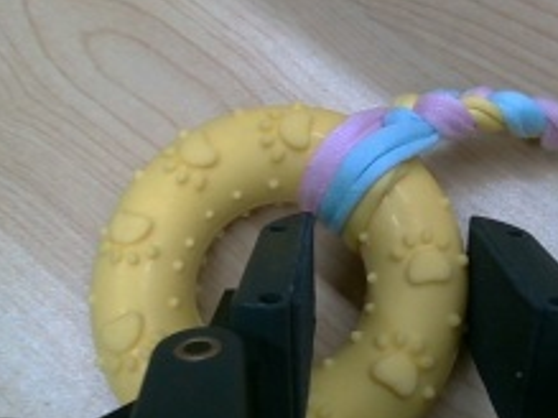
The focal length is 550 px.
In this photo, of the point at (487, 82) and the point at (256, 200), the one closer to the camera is the point at (256, 200).
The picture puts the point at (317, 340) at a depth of 11.0 centimetres.
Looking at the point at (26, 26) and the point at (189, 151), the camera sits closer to the point at (189, 151).
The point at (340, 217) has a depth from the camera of 9.2 centimetres.
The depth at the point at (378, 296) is 8.8 centimetres.
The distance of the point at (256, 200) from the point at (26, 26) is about 8.4 centimetres.
